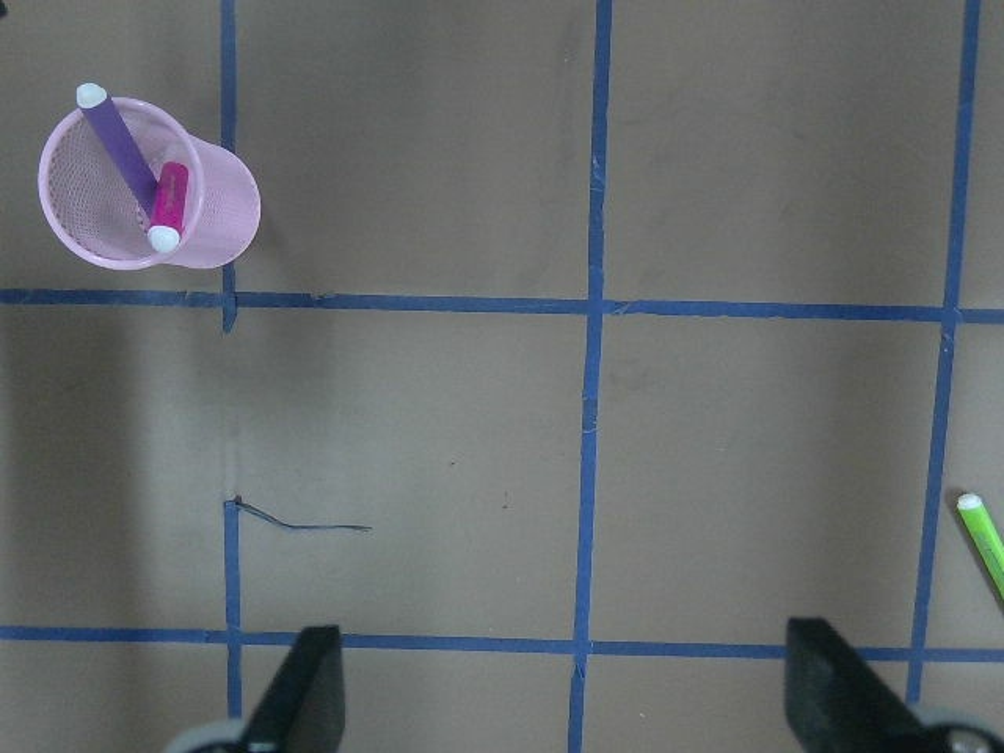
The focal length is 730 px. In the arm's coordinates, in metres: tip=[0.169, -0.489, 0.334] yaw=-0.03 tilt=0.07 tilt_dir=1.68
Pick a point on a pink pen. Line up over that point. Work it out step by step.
Pink pen: at (173, 187)
Where the gripper would land: (529, 439)
Gap right in the picture ≈ -0.197 m
Gap up in the picture ≈ 0.155 m
Picture right, in the arm's axes = (cos(yaw), sin(yaw)) = (cos(-0.03), sin(-0.03)) = (1.000, -0.030)
Picture up, in the arm's axes = (-sin(yaw), cos(yaw)) = (0.030, 1.000)
Move = gap right × picture right + gap up × picture up = -0.197 × (1.000, -0.030) + 0.155 × (0.030, 1.000) = (-0.192, 0.161) m
Target = tip + move = (0.169, -0.489) + (-0.192, 0.161) = (-0.023, -0.328) m
Distance to move = √((-0.192)² + 0.161²) = 0.251 m
Already lined up (within 0.02 m)? 0.251 ≥ 0.02, so no
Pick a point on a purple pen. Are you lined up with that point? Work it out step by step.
Purple pen: at (96, 102)
Where the gripper would land: (529, 439)
Gap right in the picture ≈ -0.214 m
Gap up in the picture ≈ 0.188 m
Picture right, in the arm's axes = (cos(yaw), sin(yaw)) = (cos(-0.03), sin(-0.03)) = (1.000, -0.030)
Picture up, in the arm's axes = (-sin(yaw), cos(yaw)) = (0.030, 1.000)
Move = gap right × picture right + gap up × picture up = -0.214 × (1.000, -0.030) + 0.188 × (0.030, 1.000) = (-0.208, 0.194) m
Target = tip + move = (0.169, -0.489) + (-0.208, 0.194) = (-0.039, -0.295) m
Distance to move = √((-0.208)² + 0.194²) = 0.284 m
Lined up (within 0.02 m)? 0.284 ≥ 0.02, so no
